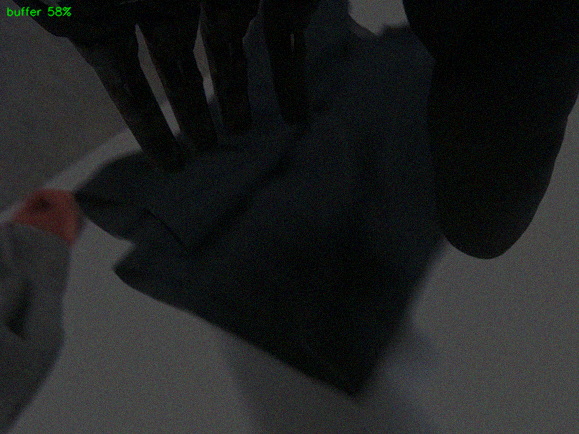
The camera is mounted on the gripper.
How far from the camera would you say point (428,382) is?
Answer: about 198 millimeters
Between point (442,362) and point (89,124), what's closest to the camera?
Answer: point (442,362)
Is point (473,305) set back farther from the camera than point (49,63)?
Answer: no
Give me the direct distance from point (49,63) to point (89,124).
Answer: about 115 millimeters
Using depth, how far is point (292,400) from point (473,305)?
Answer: about 125 millimeters
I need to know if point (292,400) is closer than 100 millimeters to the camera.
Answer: no
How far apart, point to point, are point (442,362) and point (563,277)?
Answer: about 95 millimeters
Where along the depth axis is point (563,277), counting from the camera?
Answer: about 218 millimeters
